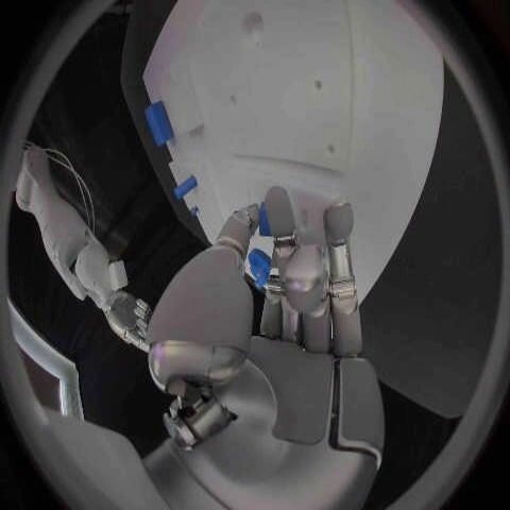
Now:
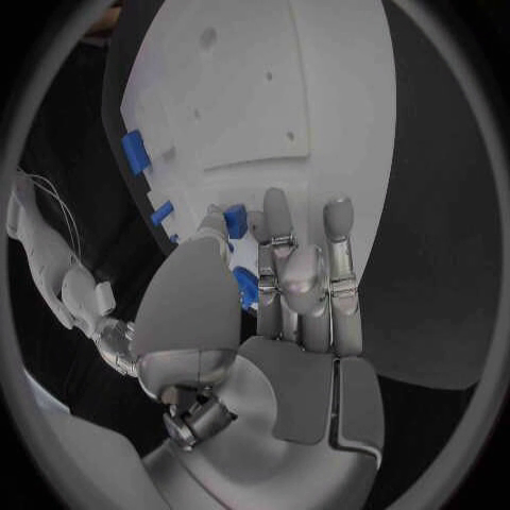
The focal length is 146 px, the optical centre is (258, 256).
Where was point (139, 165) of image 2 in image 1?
[163, 137]
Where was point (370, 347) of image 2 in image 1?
[373, 351]
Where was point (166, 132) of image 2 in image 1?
[195, 110]
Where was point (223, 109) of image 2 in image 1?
[263, 102]
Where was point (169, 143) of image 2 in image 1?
[198, 121]
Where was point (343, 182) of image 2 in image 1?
[373, 204]
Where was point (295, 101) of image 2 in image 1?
[341, 117]
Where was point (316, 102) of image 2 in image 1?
[361, 123]
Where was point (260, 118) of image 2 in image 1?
[302, 122]
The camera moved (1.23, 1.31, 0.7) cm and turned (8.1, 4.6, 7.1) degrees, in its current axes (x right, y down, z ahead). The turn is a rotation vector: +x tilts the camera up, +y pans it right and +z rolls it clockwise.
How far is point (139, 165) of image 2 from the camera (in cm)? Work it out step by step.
In image 1: (163, 137)
Lens distortion: too large to triangulate
Depth by eye: about 17.4 cm
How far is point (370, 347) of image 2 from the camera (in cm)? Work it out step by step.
In image 1: (373, 351)
Lens distortion: too large to triangulate
Depth by eye: about 16.8 cm
